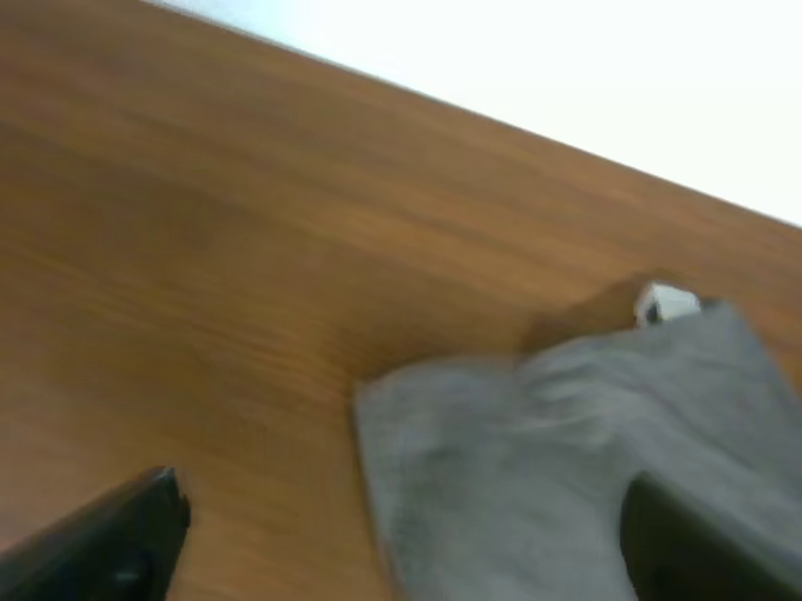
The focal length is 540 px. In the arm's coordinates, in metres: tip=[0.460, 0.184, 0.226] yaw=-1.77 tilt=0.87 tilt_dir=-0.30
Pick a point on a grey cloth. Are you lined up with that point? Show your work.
Grey cloth: at (512, 443)
Where the gripper would land if it went straight down: (352, 534)
Offset right in the image ≈ 0.097 m
Offset up in the image ≈ 0.053 m
Image right, in the arm's axes = (cos(yaw), sin(yaw)) = (cos(-1.77), sin(-1.77)) = (-0.198, -0.980)
Image up, in the arm's axes = (-sin(yaw), cos(yaw)) = (0.980, -0.198)
Move = offset right × image right + offset up × image up = 0.097 × (-0.198, -0.980) + 0.053 × (0.980, -0.198) = (0.033, -0.106) m
New position = tip + move = (0.460, 0.184) + (0.033, -0.106) = (0.493, 0.078) m
Length of the move = √(0.033² + (-0.106)²) = 0.111 m
Lined up (within 0.02 m)? 0.111 ≥ 0.02, so no
